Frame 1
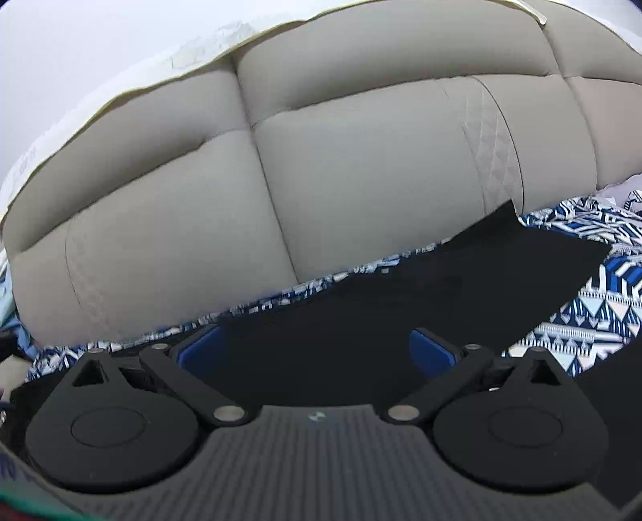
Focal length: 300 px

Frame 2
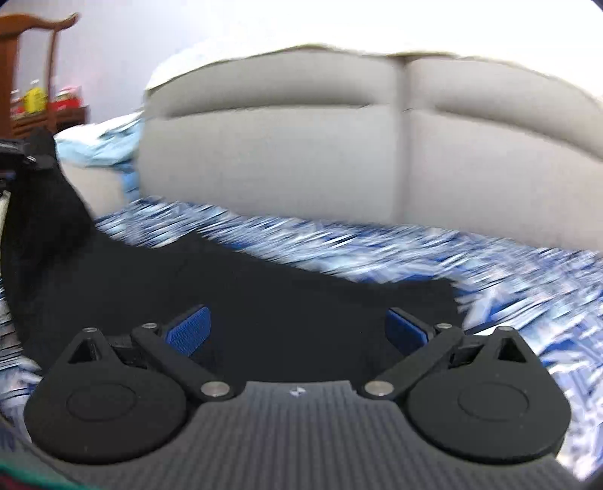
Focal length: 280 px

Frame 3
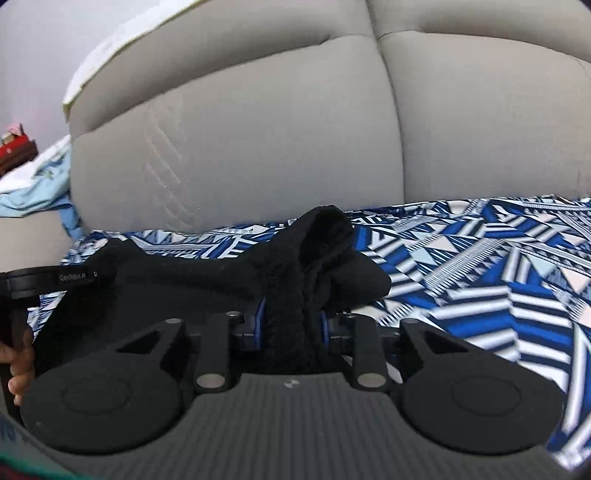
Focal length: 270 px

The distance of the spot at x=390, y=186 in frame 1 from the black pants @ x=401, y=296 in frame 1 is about 15.0cm.
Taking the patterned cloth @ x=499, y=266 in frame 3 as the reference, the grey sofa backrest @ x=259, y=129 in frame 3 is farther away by 15.5cm.
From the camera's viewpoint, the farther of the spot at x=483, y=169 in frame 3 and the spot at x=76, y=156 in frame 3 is the spot at x=76, y=156 in frame 3.
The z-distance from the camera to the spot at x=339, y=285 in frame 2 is 27.3cm.
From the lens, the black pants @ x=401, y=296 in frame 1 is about 30.9cm away.
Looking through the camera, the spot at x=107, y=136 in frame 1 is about 36.6cm away.
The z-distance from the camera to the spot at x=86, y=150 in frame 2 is 55.4cm.
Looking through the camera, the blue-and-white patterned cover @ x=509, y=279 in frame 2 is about 28.2cm away.
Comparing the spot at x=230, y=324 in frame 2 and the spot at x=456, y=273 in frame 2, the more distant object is the spot at x=456, y=273 in frame 2.
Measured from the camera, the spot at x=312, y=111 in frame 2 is 52.8cm away.
